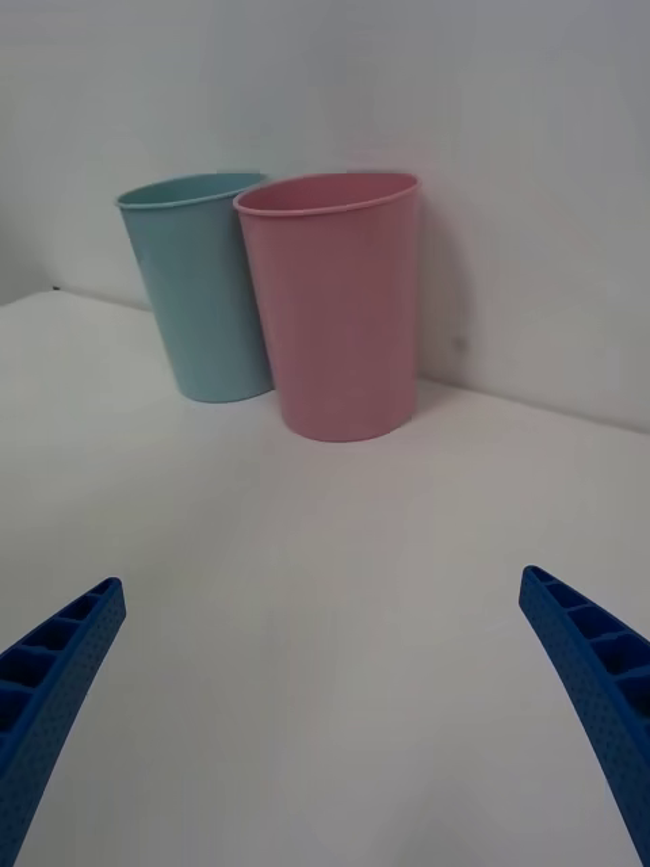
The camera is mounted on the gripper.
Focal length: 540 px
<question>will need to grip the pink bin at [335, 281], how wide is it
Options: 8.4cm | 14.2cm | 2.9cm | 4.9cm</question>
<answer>14.2cm</answer>
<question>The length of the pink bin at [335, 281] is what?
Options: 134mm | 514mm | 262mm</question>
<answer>262mm</answer>
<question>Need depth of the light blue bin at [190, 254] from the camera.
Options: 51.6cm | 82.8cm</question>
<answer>51.6cm</answer>
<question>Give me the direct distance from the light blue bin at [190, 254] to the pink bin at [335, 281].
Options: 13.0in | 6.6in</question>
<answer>6.6in</answer>
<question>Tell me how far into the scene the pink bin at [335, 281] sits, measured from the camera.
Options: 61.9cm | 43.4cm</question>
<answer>43.4cm</answer>
